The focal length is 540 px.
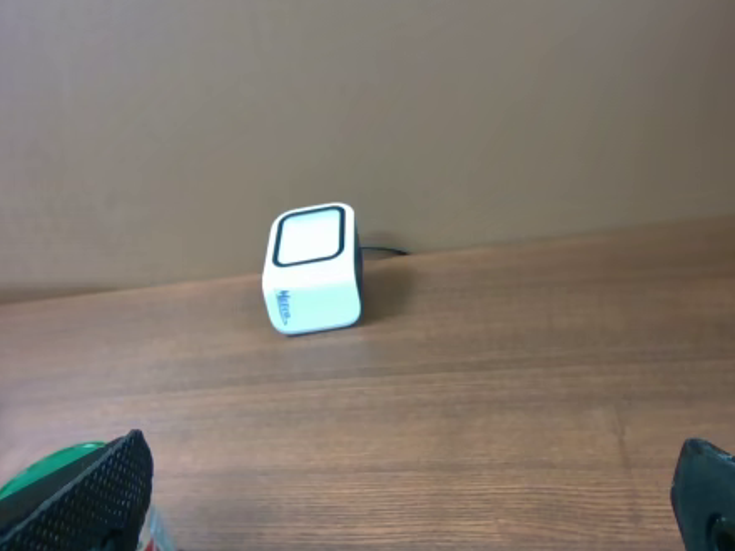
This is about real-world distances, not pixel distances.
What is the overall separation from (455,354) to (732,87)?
0.385 m

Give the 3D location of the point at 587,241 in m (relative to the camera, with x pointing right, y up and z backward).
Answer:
(0.242, 0.038, -0.576)

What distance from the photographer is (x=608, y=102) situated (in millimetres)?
527

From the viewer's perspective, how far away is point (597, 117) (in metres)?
0.536

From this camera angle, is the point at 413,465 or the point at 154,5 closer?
the point at 413,465

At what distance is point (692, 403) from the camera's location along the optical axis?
0.336 meters

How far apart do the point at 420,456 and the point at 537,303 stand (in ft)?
0.665

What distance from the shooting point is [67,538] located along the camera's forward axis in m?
0.078

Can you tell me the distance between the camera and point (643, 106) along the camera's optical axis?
20.58 inches

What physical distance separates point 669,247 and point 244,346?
435 millimetres

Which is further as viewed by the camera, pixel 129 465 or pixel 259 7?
pixel 259 7

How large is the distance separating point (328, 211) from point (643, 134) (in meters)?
0.338

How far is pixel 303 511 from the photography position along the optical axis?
335 mm

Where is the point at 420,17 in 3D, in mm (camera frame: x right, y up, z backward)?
(52, 254, -525)

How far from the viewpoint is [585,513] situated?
28.6 cm

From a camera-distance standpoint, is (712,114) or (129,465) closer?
(129,465)

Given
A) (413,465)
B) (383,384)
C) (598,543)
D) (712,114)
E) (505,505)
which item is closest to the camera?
(598,543)

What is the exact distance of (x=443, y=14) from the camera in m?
0.519

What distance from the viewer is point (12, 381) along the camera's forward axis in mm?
577

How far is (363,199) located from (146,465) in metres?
0.544

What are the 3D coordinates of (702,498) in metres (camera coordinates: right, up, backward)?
(0.053, -0.036, -0.082)

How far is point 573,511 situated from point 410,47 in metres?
0.444

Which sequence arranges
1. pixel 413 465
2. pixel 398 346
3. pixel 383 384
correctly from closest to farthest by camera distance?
pixel 413 465, pixel 383 384, pixel 398 346
